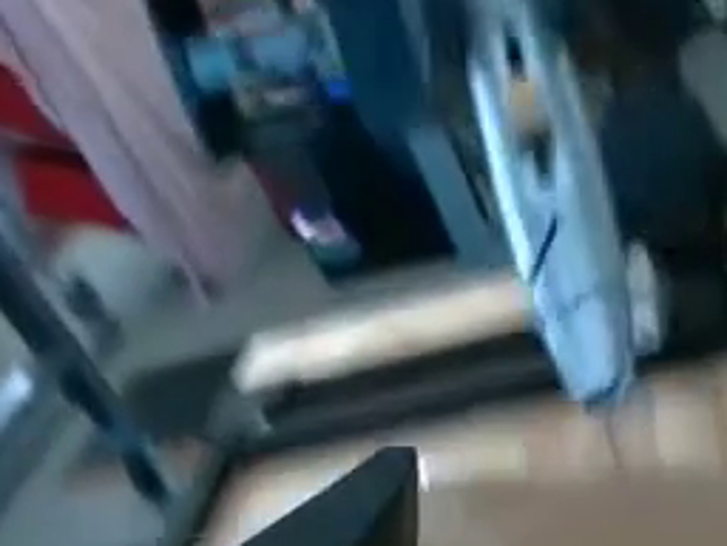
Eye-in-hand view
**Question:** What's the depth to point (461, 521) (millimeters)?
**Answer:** Around 549 mm.

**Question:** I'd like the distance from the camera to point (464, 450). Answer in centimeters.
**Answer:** Around 61.0 cm.

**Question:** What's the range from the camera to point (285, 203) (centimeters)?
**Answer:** Around 268.4 cm.

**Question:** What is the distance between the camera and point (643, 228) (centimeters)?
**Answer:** Around 53.0 cm.

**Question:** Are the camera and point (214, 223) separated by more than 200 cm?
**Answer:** Yes.

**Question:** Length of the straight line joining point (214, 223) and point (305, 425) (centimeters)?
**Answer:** Around 245.3 cm.

